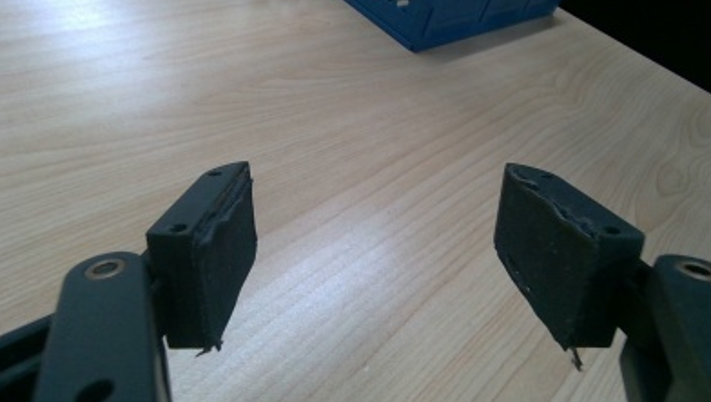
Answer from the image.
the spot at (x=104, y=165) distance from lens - 19.8 centimeters.
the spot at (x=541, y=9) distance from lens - 43.6 centimeters.
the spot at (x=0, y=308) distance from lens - 14.9 centimeters.
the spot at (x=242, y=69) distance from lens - 27.0 centimeters.
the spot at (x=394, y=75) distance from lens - 30.8 centimeters.
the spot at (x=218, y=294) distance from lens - 8.2 centimeters.
